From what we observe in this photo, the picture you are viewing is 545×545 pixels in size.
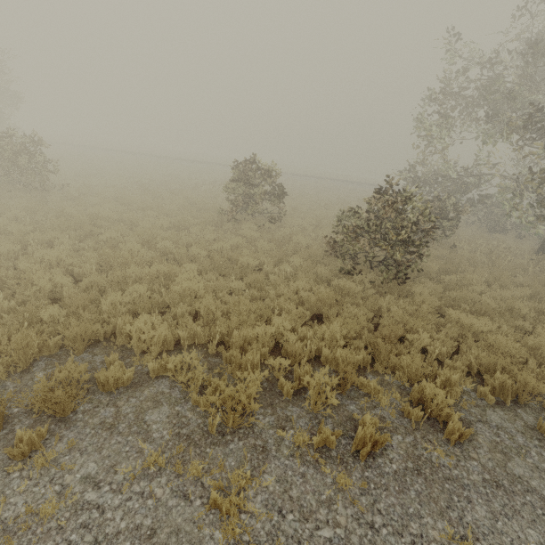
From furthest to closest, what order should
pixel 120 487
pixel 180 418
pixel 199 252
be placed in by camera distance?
pixel 199 252 → pixel 180 418 → pixel 120 487

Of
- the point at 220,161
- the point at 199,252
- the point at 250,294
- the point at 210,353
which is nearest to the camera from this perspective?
the point at 210,353

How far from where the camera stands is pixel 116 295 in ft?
19.5

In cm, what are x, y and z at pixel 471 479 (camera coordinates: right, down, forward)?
(254, 264, 366)

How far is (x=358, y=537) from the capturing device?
2971 mm

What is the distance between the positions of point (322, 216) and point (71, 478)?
14647 mm

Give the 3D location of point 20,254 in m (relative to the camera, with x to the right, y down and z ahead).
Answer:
(-6.92, -0.51, 7.82)

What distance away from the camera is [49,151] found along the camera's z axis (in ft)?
93.2

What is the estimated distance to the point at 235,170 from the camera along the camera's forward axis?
1271 cm

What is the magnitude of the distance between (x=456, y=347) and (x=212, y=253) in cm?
715

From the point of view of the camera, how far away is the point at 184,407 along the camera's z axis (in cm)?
413

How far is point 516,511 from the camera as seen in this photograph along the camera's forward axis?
133 inches

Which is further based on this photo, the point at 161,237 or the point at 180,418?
the point at 161,237

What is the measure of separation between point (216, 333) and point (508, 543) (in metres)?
4.82

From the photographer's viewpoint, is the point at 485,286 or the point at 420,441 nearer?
the point at 420,441

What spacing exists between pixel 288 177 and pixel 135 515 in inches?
1372

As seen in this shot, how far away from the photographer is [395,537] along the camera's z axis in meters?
3.01

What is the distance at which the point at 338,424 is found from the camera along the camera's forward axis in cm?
418

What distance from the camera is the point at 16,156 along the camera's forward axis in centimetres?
1281

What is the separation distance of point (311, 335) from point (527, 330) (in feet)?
19.6

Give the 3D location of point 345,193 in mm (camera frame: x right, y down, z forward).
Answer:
(7073, -7712, 27699)

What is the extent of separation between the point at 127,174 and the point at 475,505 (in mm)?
27012

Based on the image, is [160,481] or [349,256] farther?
[349,256]
